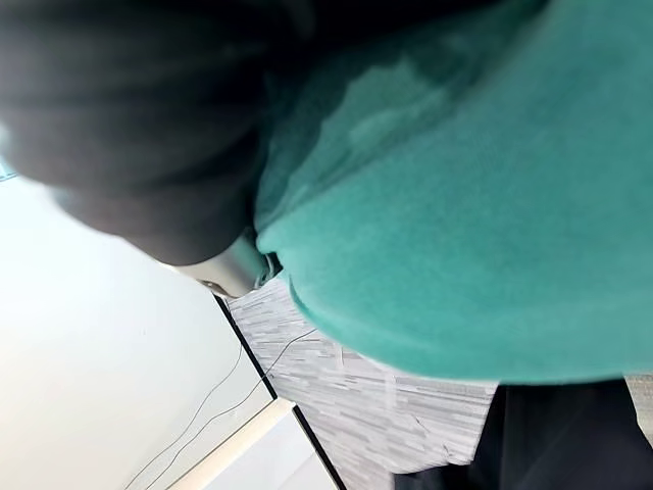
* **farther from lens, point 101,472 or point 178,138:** Point 101,472
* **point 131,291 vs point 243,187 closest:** Point 243,187
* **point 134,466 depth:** 5.1 ft
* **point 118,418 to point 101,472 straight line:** 0.8 ft
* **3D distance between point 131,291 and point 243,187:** 6.4 ft
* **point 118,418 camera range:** 5.1 ft
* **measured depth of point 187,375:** 6.0 ft
